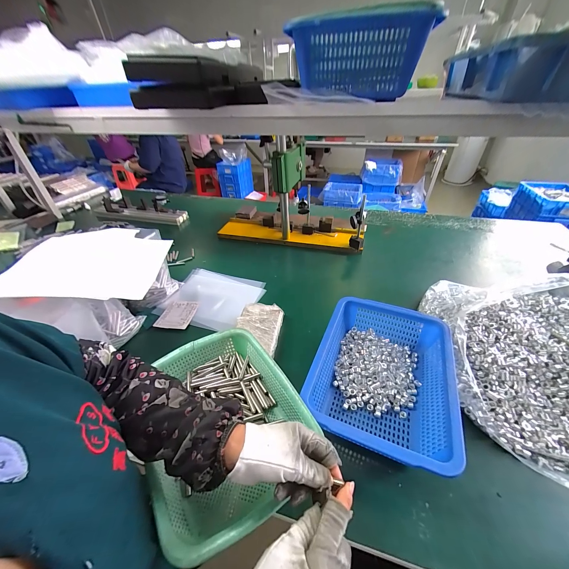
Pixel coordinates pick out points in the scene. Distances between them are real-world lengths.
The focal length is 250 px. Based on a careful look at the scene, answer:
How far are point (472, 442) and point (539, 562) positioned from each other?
140 mm

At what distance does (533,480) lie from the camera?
0.392 m

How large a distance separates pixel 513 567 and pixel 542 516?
0.095m

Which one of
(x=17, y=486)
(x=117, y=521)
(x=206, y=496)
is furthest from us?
(x=206, y=496)

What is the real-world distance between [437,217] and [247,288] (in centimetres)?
99.8

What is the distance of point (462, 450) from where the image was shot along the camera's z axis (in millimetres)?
334

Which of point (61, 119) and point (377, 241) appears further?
point (377, 241)

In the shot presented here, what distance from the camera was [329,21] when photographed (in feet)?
1.228

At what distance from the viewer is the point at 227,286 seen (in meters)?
0.805

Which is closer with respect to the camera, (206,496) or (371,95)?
(206,496)

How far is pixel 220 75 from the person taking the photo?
476 millimetres

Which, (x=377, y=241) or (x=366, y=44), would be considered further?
(x=377, y=241)

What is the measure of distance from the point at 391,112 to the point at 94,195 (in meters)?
1.860

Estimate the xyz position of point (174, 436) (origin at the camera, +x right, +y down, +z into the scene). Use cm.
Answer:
(-11.7, 16.1, 26.3)

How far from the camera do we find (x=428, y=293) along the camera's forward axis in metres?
0.721

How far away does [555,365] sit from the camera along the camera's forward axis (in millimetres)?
487

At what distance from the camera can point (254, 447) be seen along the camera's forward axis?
0.253 m

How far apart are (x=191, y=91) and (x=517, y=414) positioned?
0.797 meters

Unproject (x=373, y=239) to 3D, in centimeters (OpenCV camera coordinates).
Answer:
(36.9, -18.6, 102.9)

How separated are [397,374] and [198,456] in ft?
1.374

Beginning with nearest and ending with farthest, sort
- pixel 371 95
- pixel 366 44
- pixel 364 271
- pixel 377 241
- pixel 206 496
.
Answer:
pixel 206 496 → pixel 366 44 → pixel 371 95 → pixel 364 271 → pixel 377 241

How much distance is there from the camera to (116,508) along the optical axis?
199 mm

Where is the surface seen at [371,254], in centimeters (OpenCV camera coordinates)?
(33.5, -11.4, 95.4)
